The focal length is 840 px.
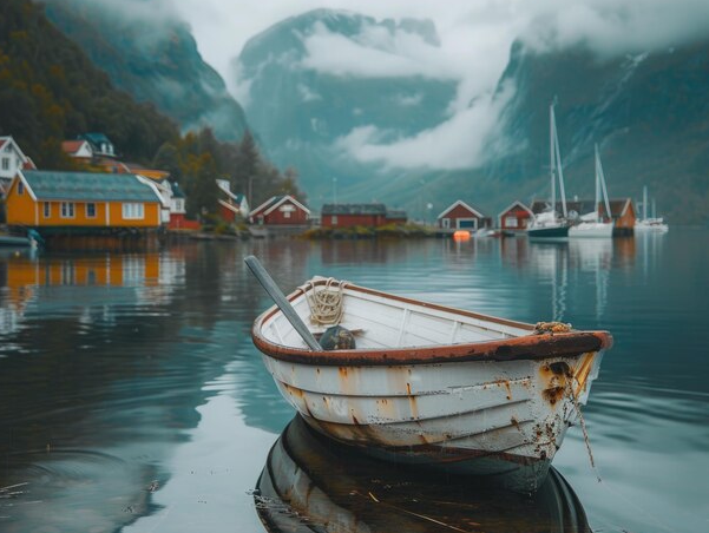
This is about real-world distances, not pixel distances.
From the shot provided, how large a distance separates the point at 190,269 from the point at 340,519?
41.0m

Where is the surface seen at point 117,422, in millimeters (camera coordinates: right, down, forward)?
(-3635, 2396, 12858)

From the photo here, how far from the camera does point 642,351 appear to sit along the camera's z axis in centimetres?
1932

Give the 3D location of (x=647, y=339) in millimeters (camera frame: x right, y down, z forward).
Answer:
(7511, 1863, 21457)

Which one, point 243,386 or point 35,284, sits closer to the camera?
point 243,386

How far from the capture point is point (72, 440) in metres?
11.9

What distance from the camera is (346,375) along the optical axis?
10093 millimetres

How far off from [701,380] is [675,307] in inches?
545

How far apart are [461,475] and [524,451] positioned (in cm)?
112

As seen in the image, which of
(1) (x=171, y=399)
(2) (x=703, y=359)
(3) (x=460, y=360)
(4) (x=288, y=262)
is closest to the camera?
(3) (x=460, y=360)

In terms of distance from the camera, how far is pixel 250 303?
30.2 meters

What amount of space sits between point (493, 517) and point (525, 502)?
0.61 metres

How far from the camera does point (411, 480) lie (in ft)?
33.4

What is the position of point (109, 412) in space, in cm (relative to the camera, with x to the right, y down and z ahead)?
(-395, 234, 1349)

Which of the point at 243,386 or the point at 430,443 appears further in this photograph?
the point at 243,386

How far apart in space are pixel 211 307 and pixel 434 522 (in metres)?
20.9

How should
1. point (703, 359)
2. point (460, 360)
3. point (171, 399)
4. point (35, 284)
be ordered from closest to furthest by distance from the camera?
point (460, 360) → point (171, 399) → point (703, 359) → point (35, 284)

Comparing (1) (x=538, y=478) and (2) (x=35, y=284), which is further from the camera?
(2) (x=35, y=284)

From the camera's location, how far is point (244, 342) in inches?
825

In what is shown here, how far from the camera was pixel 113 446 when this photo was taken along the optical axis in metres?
11.6

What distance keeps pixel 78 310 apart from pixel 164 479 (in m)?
18.1

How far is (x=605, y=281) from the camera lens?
41069mm

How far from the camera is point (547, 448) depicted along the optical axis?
8976 millimetres
